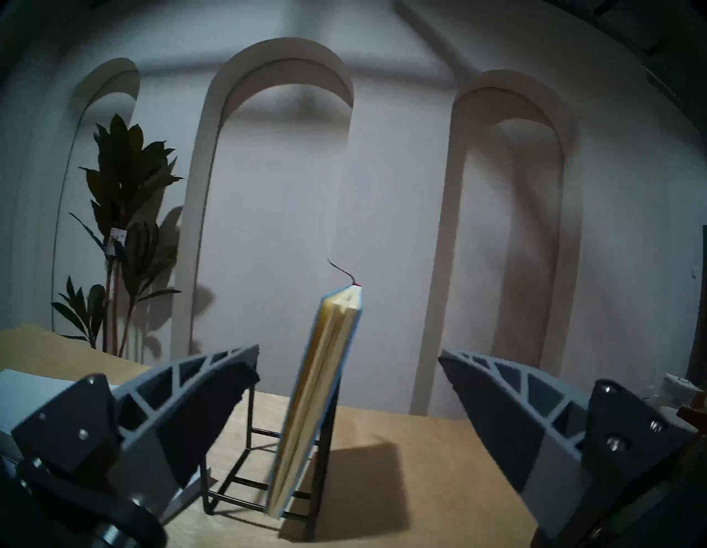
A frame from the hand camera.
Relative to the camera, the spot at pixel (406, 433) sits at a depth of 0.43 meters.
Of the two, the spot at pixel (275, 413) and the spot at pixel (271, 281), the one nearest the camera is the spot at pixel (275, 413).
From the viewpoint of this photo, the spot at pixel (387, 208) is 1.28 meters away.
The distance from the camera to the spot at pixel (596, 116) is 1.23 meters.
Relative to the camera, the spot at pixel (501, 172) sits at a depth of 1.45 meters.
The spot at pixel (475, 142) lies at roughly 1.45 meters from the camera.
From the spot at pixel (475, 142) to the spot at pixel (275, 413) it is 1.65 meters.
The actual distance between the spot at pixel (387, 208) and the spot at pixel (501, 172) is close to 0.76 meters.
